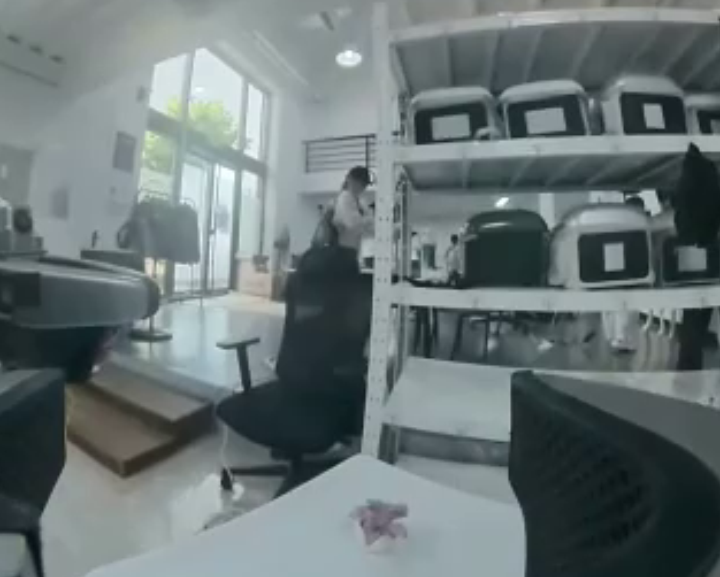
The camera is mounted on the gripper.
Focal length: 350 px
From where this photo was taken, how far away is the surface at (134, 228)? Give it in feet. 10.5
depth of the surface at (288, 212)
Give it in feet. 19.6
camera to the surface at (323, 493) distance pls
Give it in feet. 2.2
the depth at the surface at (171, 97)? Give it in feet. 11.9
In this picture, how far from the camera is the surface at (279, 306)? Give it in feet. 16.5
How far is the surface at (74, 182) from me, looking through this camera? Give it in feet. 8.0
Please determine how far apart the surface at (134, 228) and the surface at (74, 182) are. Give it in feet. 2.8
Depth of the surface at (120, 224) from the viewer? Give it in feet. 10.2
